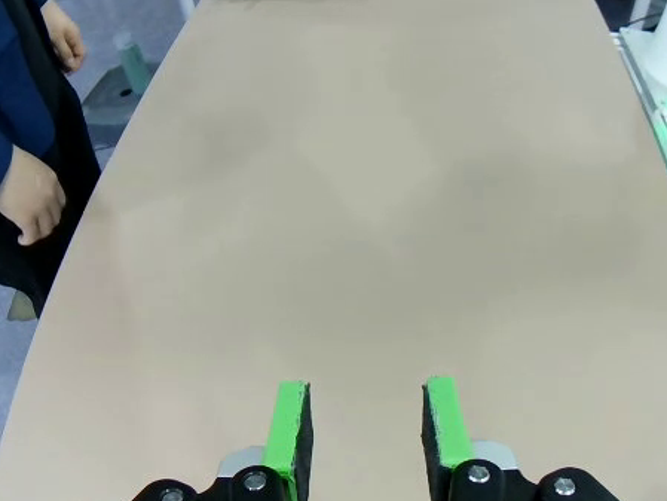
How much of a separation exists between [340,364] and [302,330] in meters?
0.043

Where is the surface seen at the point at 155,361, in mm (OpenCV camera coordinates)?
(-145, 89, 414)

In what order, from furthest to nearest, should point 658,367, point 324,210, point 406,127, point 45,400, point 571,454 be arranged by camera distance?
point 406,127
point 324,210
point 45,400
point 658,367
point 571,454

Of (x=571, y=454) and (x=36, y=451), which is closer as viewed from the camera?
(x=571, y=454)

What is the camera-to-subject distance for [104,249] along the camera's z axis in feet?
1.602

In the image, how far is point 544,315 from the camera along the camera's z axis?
40.7 centimetres

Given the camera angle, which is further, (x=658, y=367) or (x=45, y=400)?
(x=45, y=400)

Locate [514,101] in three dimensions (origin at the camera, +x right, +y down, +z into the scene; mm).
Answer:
(198, -166, 558)

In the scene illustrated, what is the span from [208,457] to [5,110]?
19.21 inches

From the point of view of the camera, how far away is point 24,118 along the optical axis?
0.596 m

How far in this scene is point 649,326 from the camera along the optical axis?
1.283 feet

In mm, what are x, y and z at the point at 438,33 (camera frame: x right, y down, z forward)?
(132, -279, 644)

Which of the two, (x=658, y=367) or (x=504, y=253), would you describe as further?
(x=504, y=253)

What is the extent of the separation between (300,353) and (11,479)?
0.886ft

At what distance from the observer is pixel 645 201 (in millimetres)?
465

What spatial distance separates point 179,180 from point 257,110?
4.75 inches

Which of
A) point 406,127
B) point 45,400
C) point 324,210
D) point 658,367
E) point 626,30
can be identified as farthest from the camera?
point 626,30

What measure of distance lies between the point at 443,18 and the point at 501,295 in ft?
1.387

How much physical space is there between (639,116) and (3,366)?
5.603ft

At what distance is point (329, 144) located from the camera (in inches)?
21.17

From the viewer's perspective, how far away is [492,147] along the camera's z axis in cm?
51.8

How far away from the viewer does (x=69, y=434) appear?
1.255 ft

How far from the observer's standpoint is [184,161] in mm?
545
